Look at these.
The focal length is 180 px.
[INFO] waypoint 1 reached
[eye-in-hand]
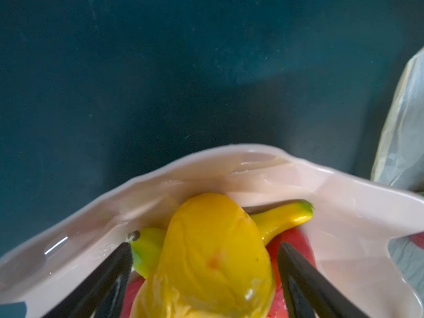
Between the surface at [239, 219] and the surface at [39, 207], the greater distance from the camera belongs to the surface at [39, 207].
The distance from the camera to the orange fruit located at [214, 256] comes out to 0.08m.
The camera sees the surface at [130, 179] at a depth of 0.13m.
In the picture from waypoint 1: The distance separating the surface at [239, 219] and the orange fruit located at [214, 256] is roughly 0.02m.
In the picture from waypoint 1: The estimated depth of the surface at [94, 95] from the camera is 0.10m.
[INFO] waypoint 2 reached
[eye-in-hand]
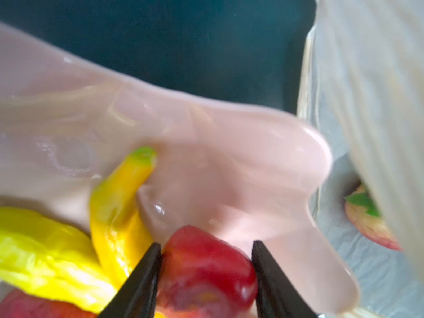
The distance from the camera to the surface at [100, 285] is 0.10m.
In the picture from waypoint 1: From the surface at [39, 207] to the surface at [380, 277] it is 0.25m.
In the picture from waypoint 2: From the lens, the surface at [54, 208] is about 0.10m away.
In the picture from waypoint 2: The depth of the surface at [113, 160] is 0.10m.
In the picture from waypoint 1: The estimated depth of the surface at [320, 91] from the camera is 0.13m.
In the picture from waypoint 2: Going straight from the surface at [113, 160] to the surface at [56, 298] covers 0.08m.
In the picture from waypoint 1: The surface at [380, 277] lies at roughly 0.14m from the camera.
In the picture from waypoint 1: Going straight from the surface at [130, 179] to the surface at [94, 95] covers 0.06m.
